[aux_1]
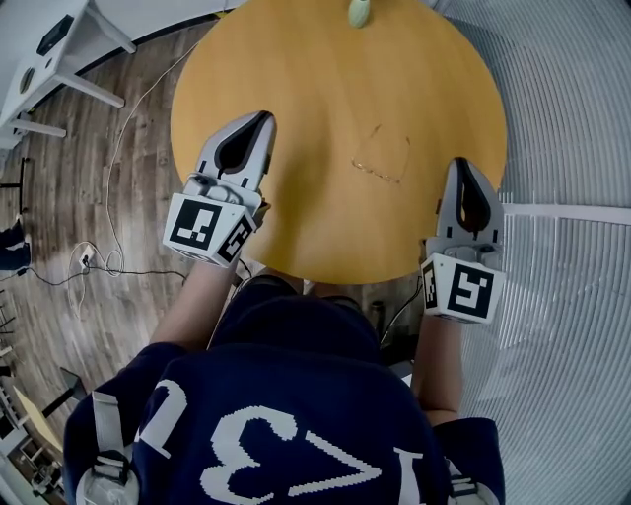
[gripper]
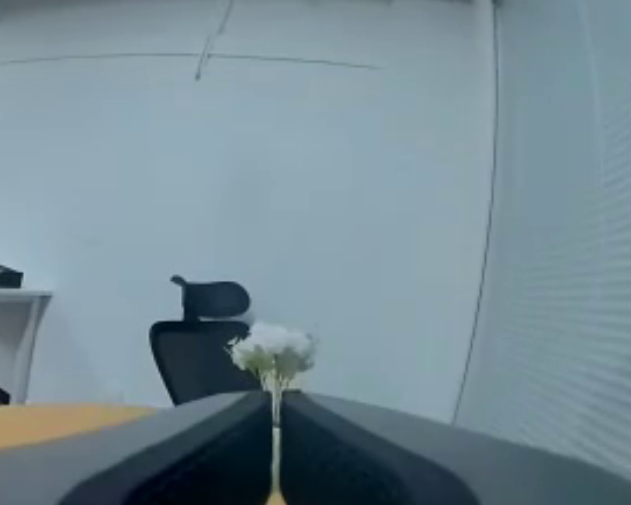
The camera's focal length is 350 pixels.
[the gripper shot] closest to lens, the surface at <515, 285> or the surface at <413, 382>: The surface at <515, 285>
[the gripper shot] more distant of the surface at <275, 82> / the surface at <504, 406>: The surface at <275, 82>
